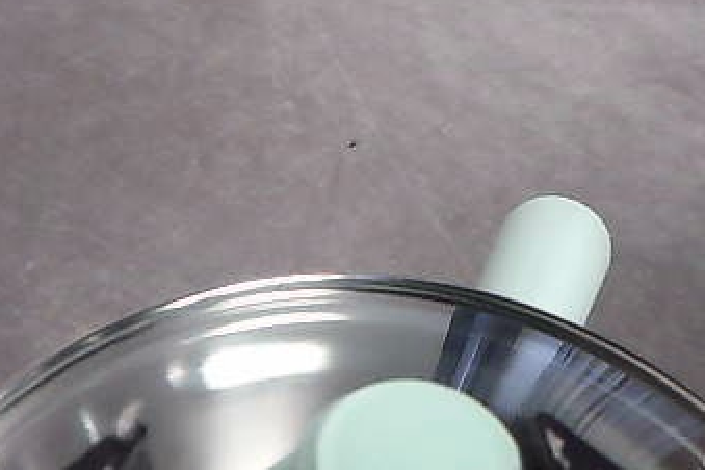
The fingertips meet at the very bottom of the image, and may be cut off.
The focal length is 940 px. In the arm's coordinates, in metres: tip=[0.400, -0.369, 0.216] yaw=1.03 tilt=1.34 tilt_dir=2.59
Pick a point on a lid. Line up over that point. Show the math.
Lid: at (227, 371)
Where the gripper would land: (345, 448)
Offset right in the picture ≈ -0.022 m
Offset up in the picture ≈ 0.051 m
Picture right, in the arm's axes = (cos(yaw), sin(yaw)) = (cos(1.03), sin(1.03)) = (0.515, 0.857)
Picture up, in the arm's axes = (-sin(yaw), cos(yaw)) = (-0.857, 0.515)
Move = offset right × picture right + offset up × picture up = -0.022 × (0.515, 0.857) + 0.051 × (-0.857, 0.515) = (-0.055, 0.007) m
Goal = tip + move = (0.400, -0.369) + (-0.055, 0.007) = (0.345, -0.362) m
Length of the move = √((-0.055)² + 0.007²) = 0.055 m
Lined up before the move (within 0.02 m)? 0.055 ≥ 0.02, so no
